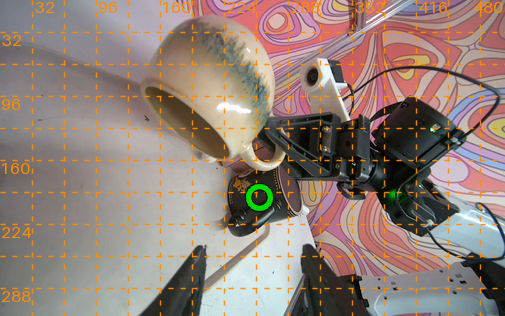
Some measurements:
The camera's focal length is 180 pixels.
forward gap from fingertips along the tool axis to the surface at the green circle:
17.9 cm.
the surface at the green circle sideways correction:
Right: 1.3 cm.
